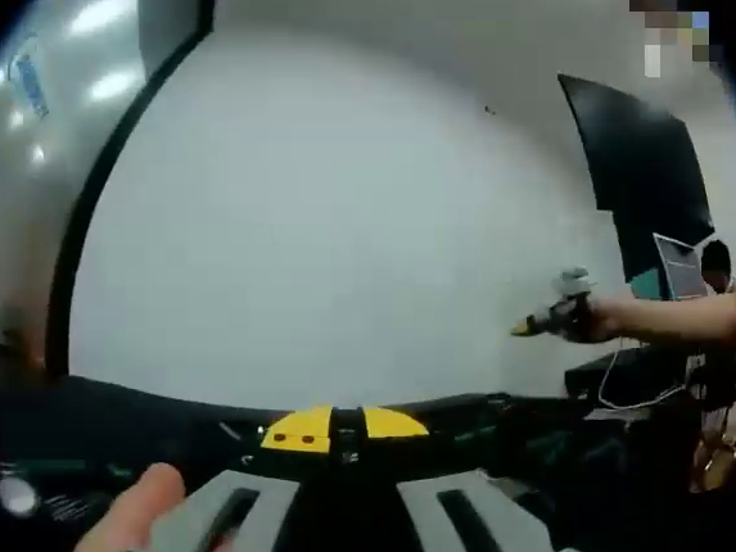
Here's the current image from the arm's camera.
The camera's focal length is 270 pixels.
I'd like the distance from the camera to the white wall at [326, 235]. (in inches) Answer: About 28.7 inches
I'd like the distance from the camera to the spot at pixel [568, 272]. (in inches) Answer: About 16.4 inches
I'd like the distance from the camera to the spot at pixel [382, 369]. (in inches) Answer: About 27.5 inches
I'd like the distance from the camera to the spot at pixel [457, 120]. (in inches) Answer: About 45.4 inches
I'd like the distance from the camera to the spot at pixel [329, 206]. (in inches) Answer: About 29.8 inches
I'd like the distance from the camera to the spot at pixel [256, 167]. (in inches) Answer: About 27.4 inches
